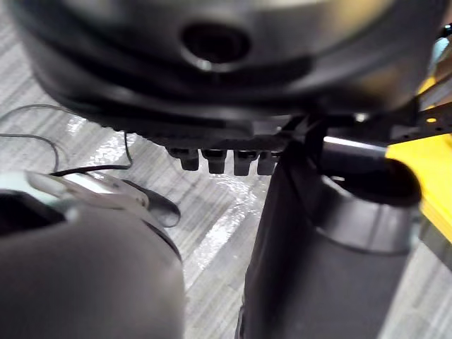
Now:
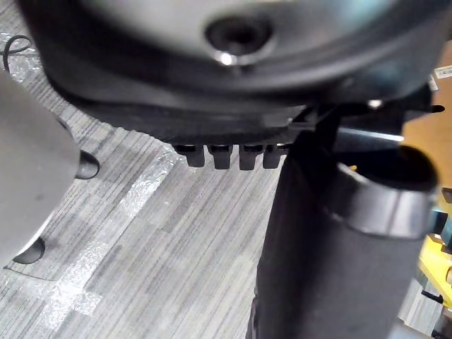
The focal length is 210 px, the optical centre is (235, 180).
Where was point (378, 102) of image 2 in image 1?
moved
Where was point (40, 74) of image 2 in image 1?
hidden
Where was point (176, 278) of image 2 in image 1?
out of view
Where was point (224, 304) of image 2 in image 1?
out of view
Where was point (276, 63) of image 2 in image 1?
moved
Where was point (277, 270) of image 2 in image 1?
on the gripper
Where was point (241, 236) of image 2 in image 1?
hidden
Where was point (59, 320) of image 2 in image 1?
out of view
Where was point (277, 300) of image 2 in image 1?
on the gripper
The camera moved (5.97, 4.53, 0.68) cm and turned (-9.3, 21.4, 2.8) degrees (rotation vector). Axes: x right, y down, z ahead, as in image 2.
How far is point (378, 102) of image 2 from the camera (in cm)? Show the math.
In image 1: it moved, so can't triangulate
Depth: about 4.9 cm
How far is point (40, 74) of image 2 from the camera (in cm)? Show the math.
In image 1: hidden, so can't triangulate
Depth: about 50.3 cm
